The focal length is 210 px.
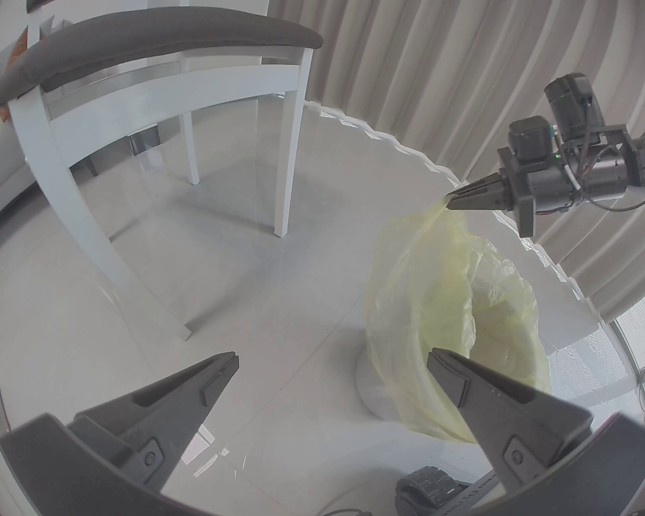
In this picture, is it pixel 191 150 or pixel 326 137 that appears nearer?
pixel 191 150

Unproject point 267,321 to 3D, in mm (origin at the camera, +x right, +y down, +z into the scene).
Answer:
(-112, 130, 412)

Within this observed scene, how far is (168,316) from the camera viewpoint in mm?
279

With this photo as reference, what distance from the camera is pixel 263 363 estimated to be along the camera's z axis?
0.362 m

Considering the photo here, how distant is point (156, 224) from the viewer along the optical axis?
485 mm

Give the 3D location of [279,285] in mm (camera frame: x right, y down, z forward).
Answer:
(-96, 62, 467)

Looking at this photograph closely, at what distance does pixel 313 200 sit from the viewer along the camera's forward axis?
0.671m

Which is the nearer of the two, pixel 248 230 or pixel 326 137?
pixel 248 230

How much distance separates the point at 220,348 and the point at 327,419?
0.237 m

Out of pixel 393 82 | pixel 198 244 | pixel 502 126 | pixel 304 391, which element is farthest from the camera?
pixel 393 82

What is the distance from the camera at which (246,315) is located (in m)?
0.409

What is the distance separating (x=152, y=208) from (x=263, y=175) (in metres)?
0.385

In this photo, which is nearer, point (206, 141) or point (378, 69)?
point (206, 141)

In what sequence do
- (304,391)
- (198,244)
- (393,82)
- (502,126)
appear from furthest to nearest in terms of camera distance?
(393,82)
(502,126)
(198,244)
(304,391)

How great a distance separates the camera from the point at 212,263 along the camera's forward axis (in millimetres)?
460

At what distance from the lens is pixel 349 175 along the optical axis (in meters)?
0.824

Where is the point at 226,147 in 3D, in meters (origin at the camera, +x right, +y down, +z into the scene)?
(-0.415, -0.475, 0.787)

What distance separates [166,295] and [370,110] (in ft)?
4.932

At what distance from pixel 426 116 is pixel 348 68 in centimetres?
63.9

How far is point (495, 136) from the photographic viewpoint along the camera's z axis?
0.827 meters

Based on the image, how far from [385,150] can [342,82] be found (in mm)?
637

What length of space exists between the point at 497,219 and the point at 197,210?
4.705ft

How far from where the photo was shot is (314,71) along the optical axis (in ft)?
3.941
